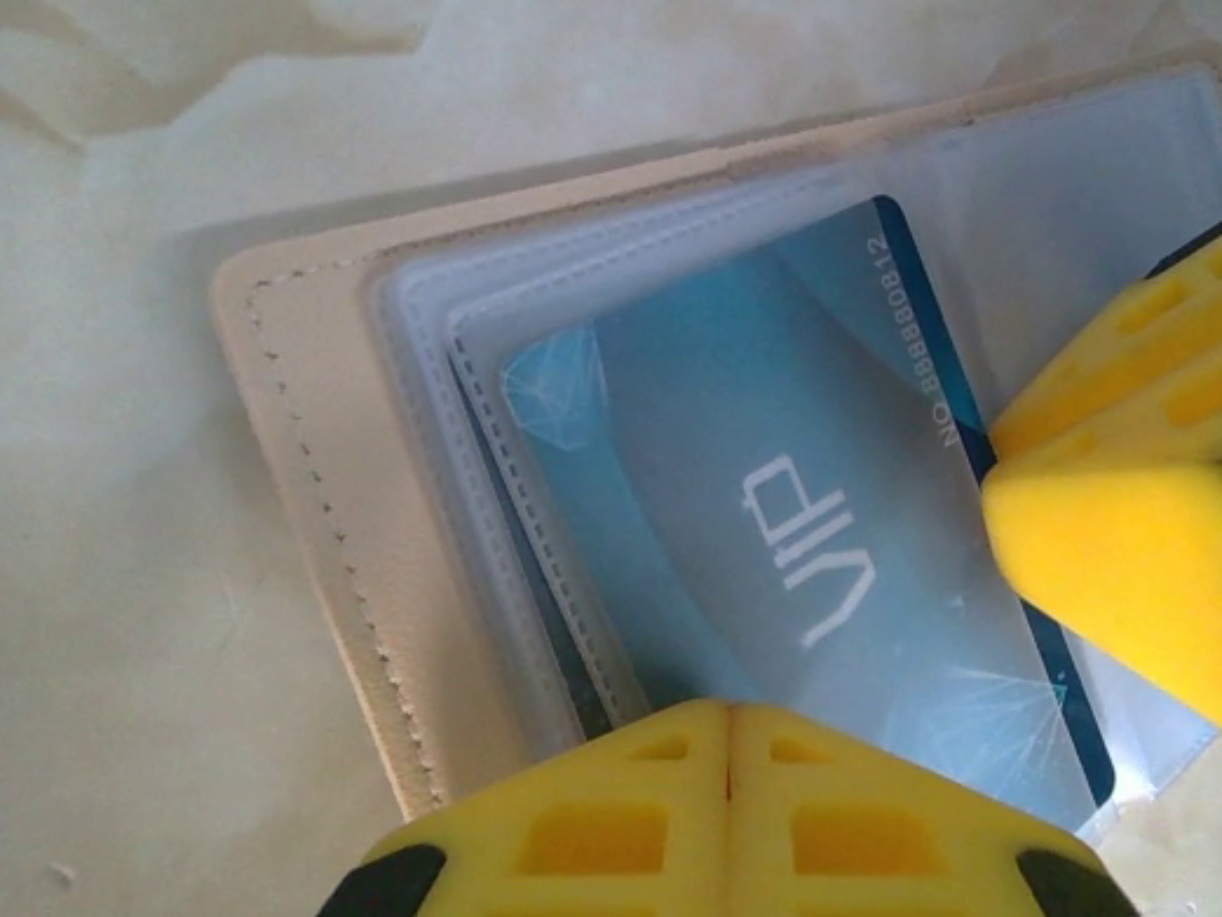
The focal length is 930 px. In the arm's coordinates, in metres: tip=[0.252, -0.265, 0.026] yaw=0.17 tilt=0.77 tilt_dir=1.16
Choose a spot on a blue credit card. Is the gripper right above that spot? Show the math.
Blue credit card: pixel (761, 479)
Going straight down, the gripper lands at: (672, 732)
Offset right in the picture ≈ 0.006 m
Offset up in the picture ≈ 0.028 m
Picture right, in the arm's axes = (cos(yaw), sin(yaw)) = (cos(0.17), sin(0.17)) = (0.986, 0.169)
Picture up, in the arm's axes = (-sin(yaw), cos(yaw)) = (-0.169, 0.986)
Move = offset right * picture right + offset up * picture up = 0.006 * (0.986, 0.169) + 0.028 * (-0.169, 0.986) = (0.001, 0.029) m
New position = tip + move = (0.252, -0.265) + (0.001, 0.029) = (0.253, -0.236) m
Distance to move = sqrt(0.001^2 + 0.029^2) = 0.029 m
Lined up (within 0.02 m)? 0.029 >= 0.02, so no
